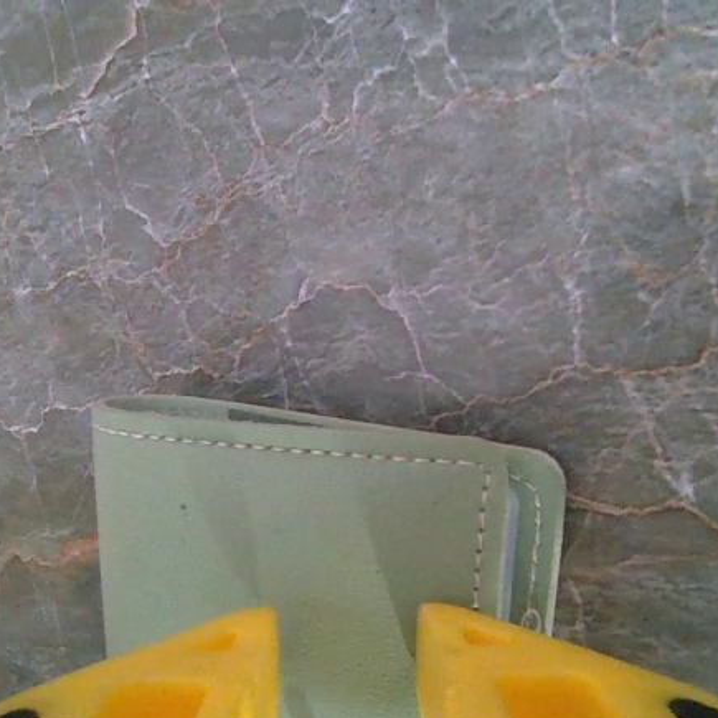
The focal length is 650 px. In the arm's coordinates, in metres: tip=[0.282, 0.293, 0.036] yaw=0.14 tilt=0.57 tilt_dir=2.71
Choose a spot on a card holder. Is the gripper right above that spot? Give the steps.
Card holder: pixel (304, 512)
Going straight down, the gripper lands at: (356, 623)
Offset right in the picture ≈ -0.008 m
Offset up in the picture ≈ 0.016 m
Picture right, in the arm's axes = (cos(yaw), sin(yaw)) = (cos(0.14), sin(0.14)) = (0.990, 0.140)
Picture up, in the arm's axes = (-sin(yaw), cos(yaw)) = (-0.140, 0.990)
Move = offset right × picture right + offset up × picture up = -0.008 × (0.990, 0.140) + 0.016 × (-0.140, 0.990) = (-0.010, 0.015) m
New position = tip + move = (0.282, 0.293) + (-0.010, 0.015) = (0.272, 0.308) m
Length of the move = √((-0.010)² + 0.015²) = 0.018 m
Lined up (within 0.02 m)? 0.018 < 0.02, so yes
